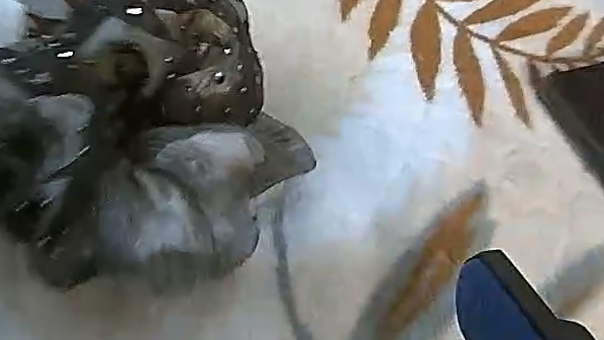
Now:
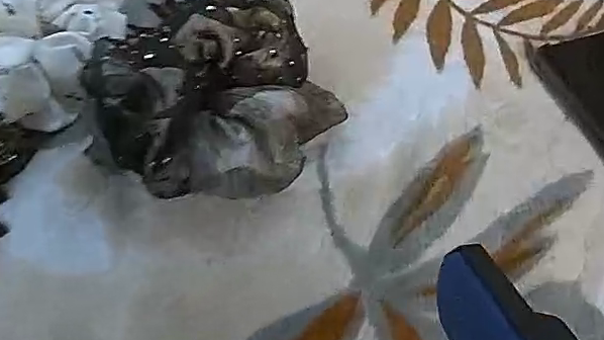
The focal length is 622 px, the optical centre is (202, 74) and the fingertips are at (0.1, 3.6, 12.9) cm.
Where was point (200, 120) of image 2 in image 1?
[113, 176]
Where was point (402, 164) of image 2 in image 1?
[385, 236]
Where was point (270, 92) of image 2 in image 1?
[212, 134]
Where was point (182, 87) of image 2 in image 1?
[88, 130]
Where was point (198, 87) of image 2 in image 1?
[110, 132]
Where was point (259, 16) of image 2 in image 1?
[200, 23]
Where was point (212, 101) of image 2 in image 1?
[132, 144]
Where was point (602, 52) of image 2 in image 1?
out of view
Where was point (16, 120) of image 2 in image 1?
out of view
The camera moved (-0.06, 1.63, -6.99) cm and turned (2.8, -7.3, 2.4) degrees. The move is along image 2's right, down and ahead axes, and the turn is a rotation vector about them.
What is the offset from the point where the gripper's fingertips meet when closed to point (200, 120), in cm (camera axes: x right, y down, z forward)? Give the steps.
In image 1: (113, 176)
Lens distortion: small
Without the rotation = (113, 176) rotated by (-2.8, 7.3, -2.4) degrees = (197, 208)
Shift in y = 208 - 120 = 88 px
Pixels from centre = 208 - 74 = 134 px
Depth = (focal length × move down - pixels from centre × move ahead) / shift = (622 × 1.63 - 134 × (-6.99)) / 88 = (1013.86 - (-936.66)) / 88 = 1950.52 / 88 = 22.2 cm
Right of the camera = (x - centre x) × depth / focal length = (200 - 202) × 22.2 / 622 = -0.1 cm
Down from the camera = (y - centre y) × depth / focal length = (120 - 74) × 22.2 / 622 = 1.6 cm
Offset = (right, down, depth) - fingertips = (-0.1, 1.6, 22.2) - (0.1, 3.6, 12.9) = (-0.2, -2.0, 9.3) cm
Is that point where the fingertips would close? no
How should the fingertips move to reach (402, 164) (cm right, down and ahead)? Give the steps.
In image 1: (385, 236)
Lens distortion: large, but it mostly cancels out here
Without the rotation = (385, 236) rotated by (-2.8, 7.3, -2.4) degrees = (486, 268)
Shift in y = 268 - 164 = 104 px
Pixels from centre = 268 - 74 = 194 px
Depth = (focal length × move down - pixels from centre × move ahead) / shift = (622 × 1.63 - 194 × (-6.99)) / 104 = (1013.86 - (-1356.06)) / 104 = 2369.92 / 104 = 22.8 cm
Right of the camera ≈ 7.7 cm
Down from the camera ≈ 3.4 cm
Offset = (right, down, depth) - fingertips = (7.7, 3.4, 22.8) - (0.1, 3.6, 12.9) = (7.6, -0.2, 9.9) cm
Is that point where the fingertips would close? no
